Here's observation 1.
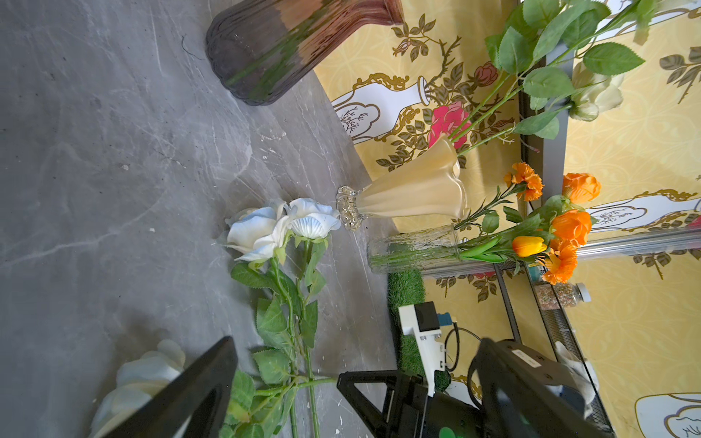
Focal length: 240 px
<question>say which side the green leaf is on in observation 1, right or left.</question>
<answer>right</answer>
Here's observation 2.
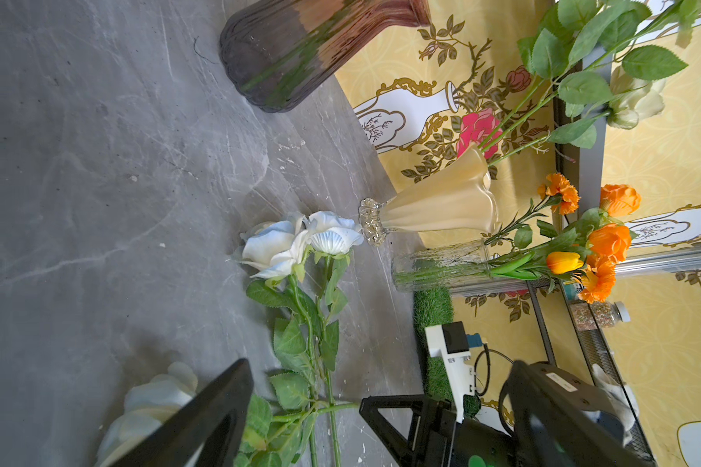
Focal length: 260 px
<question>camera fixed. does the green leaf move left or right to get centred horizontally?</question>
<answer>left</answer>
